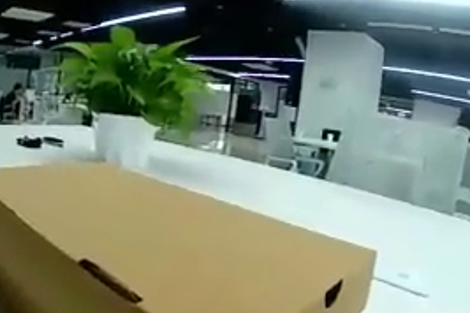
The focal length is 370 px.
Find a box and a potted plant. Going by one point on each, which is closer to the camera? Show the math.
Box: at (104, 255), depth ≈ 15.1 cm
Potted plant: at (139, 88), depth ≈ 78.5 cm
Compare the depths: 15.1 < 78.5
Closer: box
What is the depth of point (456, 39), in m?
3.645
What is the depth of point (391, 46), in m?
4.704
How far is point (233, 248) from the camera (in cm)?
17.5
